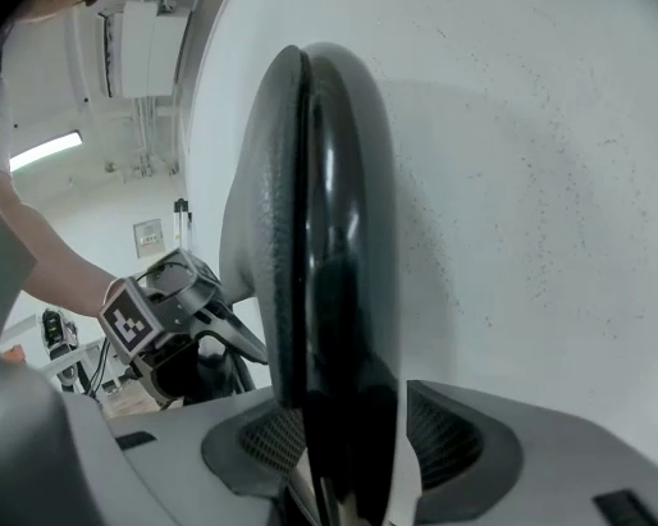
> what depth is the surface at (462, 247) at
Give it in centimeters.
9.5 cm
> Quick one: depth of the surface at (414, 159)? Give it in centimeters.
10.5 cm
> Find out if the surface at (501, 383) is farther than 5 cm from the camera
yes
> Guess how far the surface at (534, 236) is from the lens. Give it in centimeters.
6.3 cm
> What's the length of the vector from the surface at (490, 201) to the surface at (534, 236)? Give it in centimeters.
2.8 cm
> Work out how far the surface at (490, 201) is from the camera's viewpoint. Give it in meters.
0.077 m
